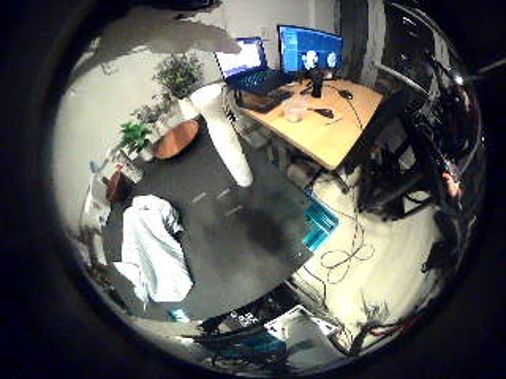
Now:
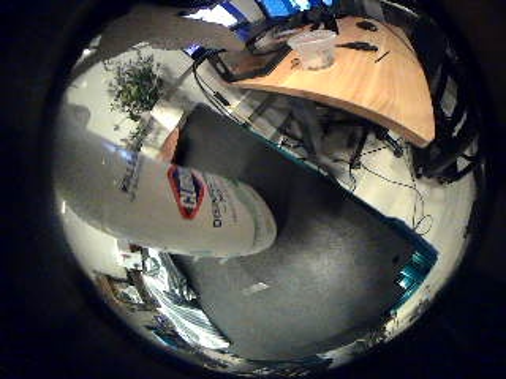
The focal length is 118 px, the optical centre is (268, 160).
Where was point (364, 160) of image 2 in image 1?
[316, 189]
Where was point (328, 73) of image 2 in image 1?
[295, 125]
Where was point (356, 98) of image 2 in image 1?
[301, 141]
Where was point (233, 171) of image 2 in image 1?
hidden
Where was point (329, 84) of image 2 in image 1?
[292, 131]
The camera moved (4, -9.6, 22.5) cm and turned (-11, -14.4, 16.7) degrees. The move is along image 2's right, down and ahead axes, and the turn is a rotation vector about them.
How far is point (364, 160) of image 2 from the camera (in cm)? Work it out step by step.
Same point in image 1: (316, 189)
Lens distortion: too large to triangulate
Depth: about 75.2 cm
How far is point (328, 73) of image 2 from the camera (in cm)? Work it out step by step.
Same point in image 1: (295, 125)
Lens distortion: too large to triangulate
Depth: about 21.4 cm
